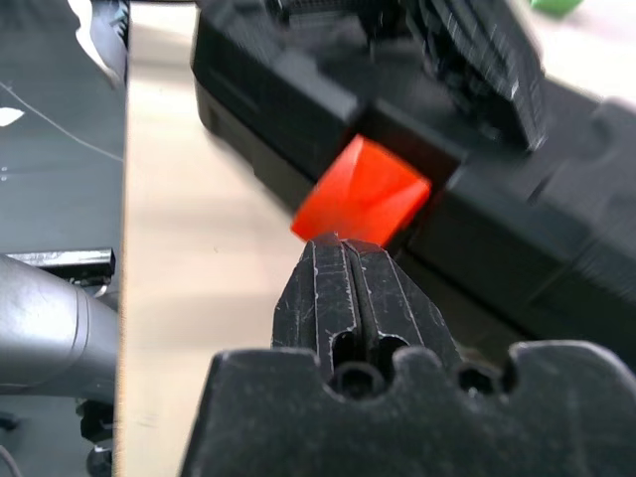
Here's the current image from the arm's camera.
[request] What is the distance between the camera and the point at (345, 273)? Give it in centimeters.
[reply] 7.6 cm
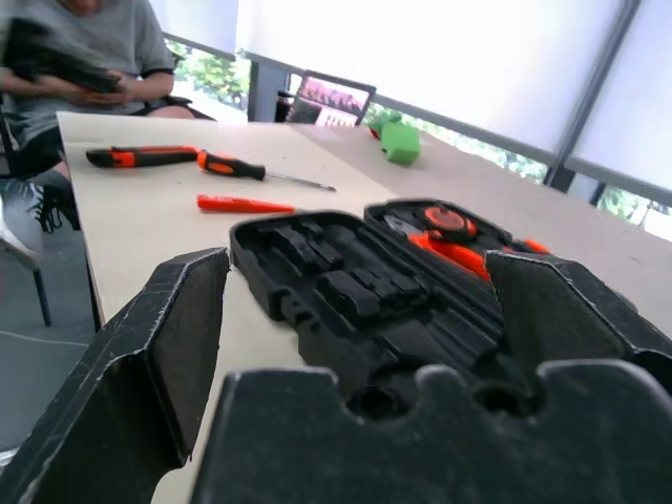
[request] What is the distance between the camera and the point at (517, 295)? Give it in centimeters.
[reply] 8.7 cm
